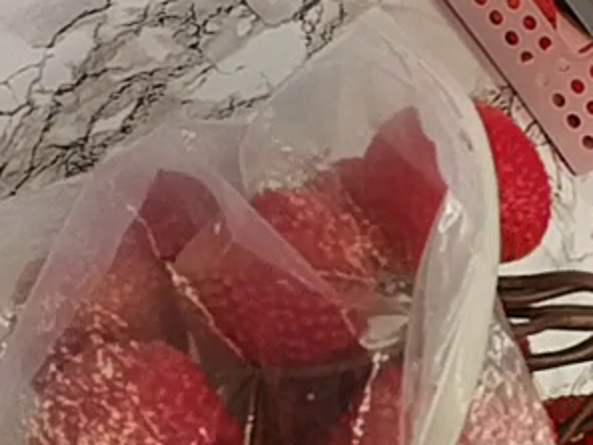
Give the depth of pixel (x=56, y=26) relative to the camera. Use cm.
24.9
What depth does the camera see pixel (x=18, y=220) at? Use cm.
20.8
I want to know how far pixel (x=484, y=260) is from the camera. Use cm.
9.6
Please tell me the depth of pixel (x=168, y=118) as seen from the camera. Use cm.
25.5
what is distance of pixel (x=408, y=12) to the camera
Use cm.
35.8
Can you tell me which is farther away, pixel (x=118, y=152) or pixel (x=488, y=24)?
pixel (x=488, y=24)
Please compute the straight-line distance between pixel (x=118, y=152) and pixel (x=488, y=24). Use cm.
23.1
